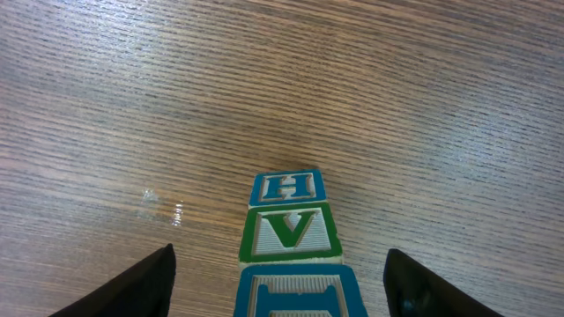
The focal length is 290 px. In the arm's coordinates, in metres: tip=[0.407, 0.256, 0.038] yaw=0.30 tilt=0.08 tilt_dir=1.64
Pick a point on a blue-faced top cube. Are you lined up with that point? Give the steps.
Blue-faced top cube: pixel (280, 187)
Where the gripper would land: (277, 196)
Error right in the picture ~ 0.001 m
Error up in the picture ~ 0.014 m
Picture right, in the arm's axes = (cos(yaw), sin(yaw)) = (cos(0.30), sin(0.30)) = (0.955, 0.296)
Picture up, in the arm's axes = (-sin(yaw), cos(yaw)) = (-0.296, 0.955)
Move = error right * picture right + error up * picture up = 0.001 * (0.955, 0.296) + 0.014 * (-0.296, 0.955) = (-0.003, 0.014) m
New position = tip + move = (0.407, 0.256) + (-0.003, 0.014) = (0.404, 0.270) m
Distance to move = sqrt((-0.003)**2 + 0.014**2) = 0.014 m
Lined up (within 0.02 m)? 0.014 < 0.02, so yes
